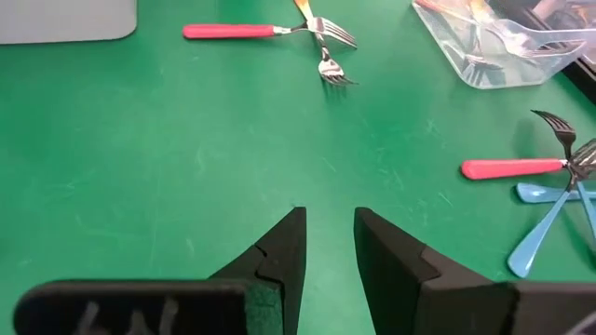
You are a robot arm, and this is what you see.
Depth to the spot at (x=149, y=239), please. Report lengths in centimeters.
From the viewpoint of this photo, the spot at (x=149, y=239) is 21.8 cm away.
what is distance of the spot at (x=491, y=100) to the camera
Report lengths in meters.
The spot at (x=491, y=100) lies at roughly 0.344 m from the camera.
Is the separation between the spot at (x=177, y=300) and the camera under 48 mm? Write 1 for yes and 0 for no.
1
